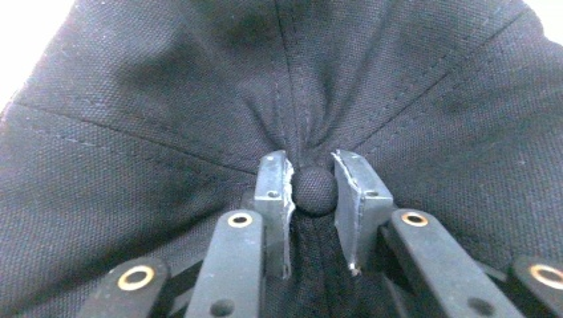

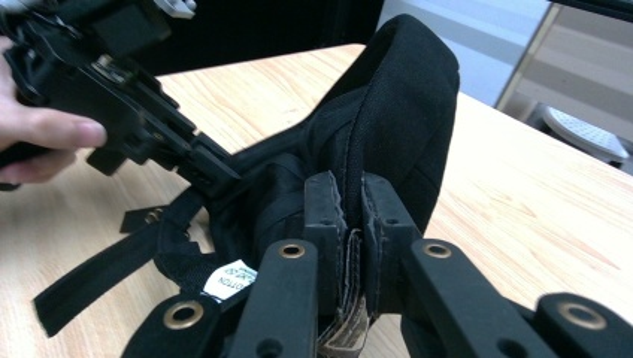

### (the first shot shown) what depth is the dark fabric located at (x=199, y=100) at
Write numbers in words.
One hundred millimetres.

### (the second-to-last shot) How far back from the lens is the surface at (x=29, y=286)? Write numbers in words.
Seventy-three millimetres.

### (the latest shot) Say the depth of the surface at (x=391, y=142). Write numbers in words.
One hundred thirty-seven millimetres.

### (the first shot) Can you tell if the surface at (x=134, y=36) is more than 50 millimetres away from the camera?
Yes.

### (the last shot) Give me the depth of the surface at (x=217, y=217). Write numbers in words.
Two hundred thirty-two millimetres.

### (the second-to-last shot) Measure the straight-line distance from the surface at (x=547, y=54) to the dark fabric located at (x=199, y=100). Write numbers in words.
One hundred seven millimetres.

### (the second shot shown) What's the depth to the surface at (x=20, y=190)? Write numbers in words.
Two hundred fifty-four millimetres.

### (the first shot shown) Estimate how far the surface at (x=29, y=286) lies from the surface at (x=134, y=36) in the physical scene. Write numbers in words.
Seventy-two millimetres.

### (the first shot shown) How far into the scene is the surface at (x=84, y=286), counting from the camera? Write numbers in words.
Seventy-nine millimetres.

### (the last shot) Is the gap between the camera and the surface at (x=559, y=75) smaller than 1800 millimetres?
Yes.

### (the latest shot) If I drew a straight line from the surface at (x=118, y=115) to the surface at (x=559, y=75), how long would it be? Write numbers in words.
One thousand four hundred forty-eight millimetres.

